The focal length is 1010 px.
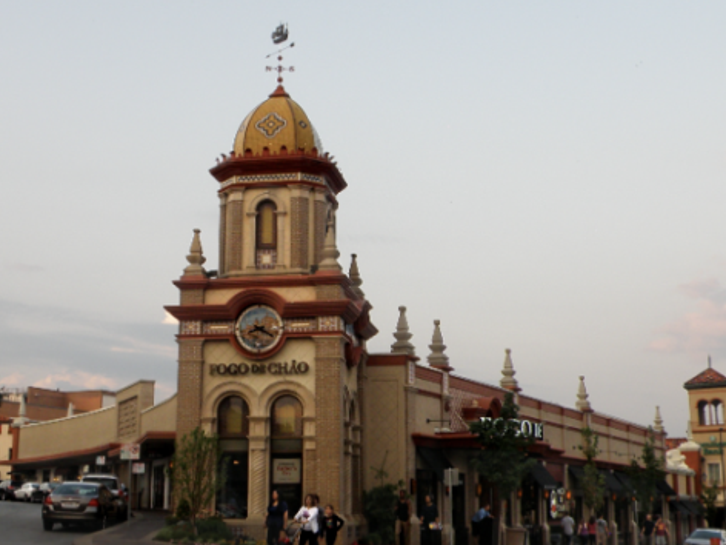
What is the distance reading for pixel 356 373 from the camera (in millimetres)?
32199

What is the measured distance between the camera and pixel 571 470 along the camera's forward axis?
155ft

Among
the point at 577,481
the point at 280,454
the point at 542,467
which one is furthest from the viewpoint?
the point at 577,481

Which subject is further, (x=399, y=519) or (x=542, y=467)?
(x=542, y=467)

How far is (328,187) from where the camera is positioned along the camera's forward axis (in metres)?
32.8

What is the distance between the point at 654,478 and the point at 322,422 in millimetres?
28752

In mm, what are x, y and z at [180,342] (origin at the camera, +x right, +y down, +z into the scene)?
(-5500, 2113, 30536)

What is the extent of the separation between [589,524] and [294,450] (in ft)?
63.6

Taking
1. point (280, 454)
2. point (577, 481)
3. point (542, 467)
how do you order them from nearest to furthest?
point (280, 454) < point (542, 467) < point (577, 481)

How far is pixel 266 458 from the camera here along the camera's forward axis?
29231mm

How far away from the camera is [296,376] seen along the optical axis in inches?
1167

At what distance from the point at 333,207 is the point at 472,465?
9.66 m

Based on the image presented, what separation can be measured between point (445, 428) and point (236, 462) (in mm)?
8636

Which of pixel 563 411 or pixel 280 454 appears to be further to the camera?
pixel 563 411

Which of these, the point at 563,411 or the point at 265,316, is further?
the point at 563,411

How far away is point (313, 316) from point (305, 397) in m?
2.40

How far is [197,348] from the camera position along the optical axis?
1193 inches

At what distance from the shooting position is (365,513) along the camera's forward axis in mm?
31387

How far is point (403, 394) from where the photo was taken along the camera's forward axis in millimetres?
33091

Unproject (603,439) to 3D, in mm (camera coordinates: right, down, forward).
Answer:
(12942, 8974, 54237)

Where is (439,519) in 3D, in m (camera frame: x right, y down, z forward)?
(2.49, 8.08, 33.02)

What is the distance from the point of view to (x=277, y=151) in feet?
105

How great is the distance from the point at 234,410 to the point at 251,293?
3.50m
